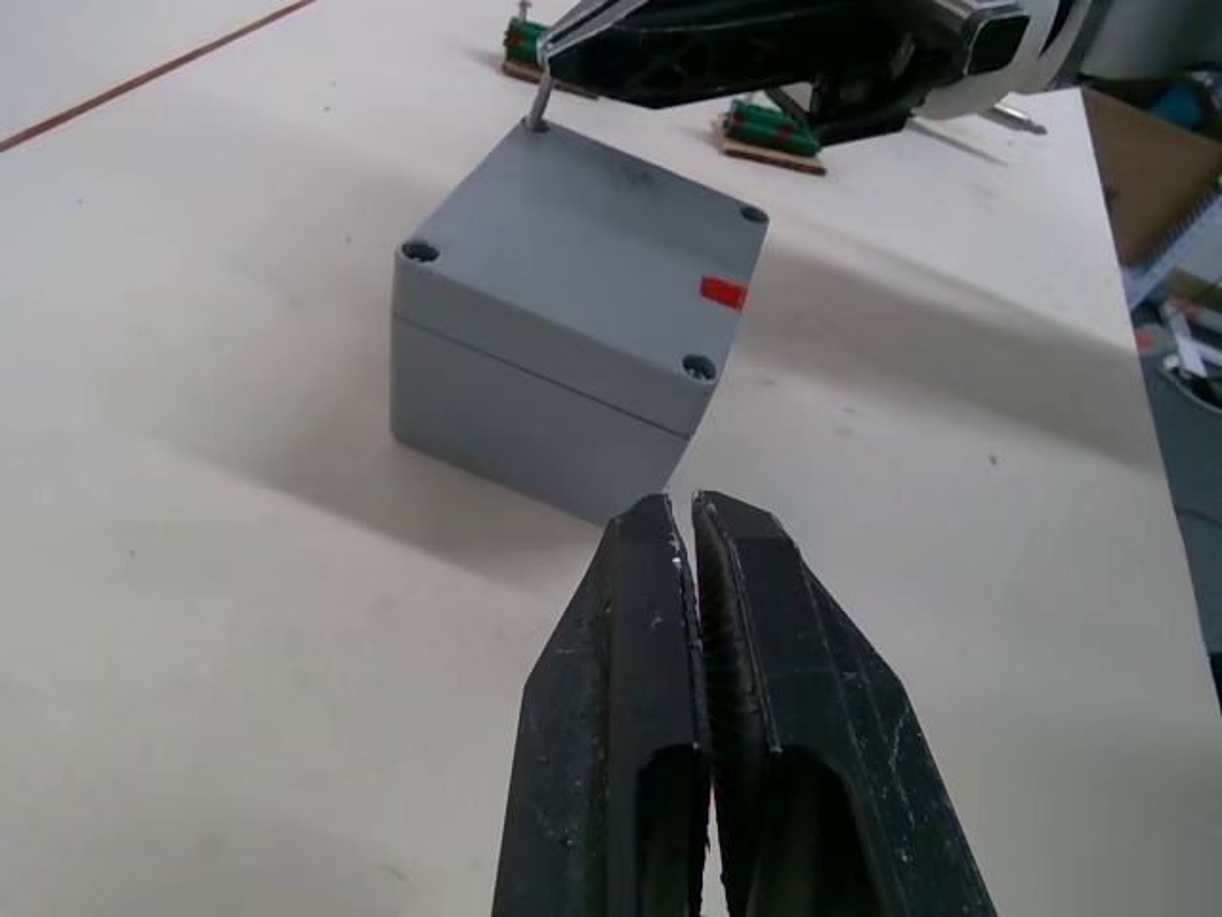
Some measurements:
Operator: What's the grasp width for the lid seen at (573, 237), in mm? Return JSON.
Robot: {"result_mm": 69}
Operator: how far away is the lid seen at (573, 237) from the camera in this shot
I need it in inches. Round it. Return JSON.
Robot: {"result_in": 7}
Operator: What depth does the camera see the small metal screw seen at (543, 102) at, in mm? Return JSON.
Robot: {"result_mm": 192}
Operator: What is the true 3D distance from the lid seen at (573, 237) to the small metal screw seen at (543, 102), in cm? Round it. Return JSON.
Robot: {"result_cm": 5}
